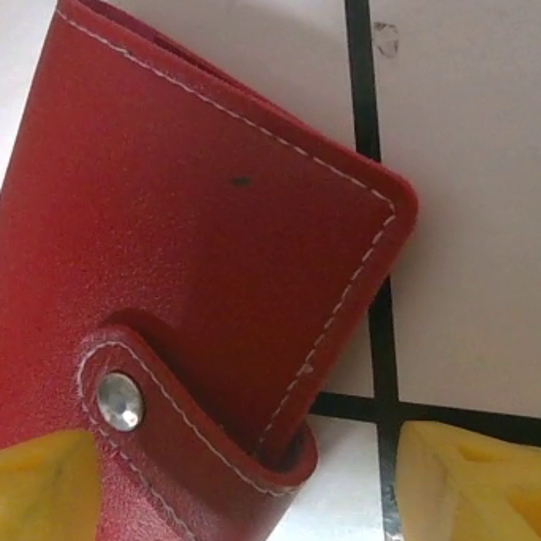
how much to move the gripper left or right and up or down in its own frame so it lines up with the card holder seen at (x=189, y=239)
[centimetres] Left 0.9 cm / up 2.9 cm.
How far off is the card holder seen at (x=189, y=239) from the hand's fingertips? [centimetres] About 3.4 cm.
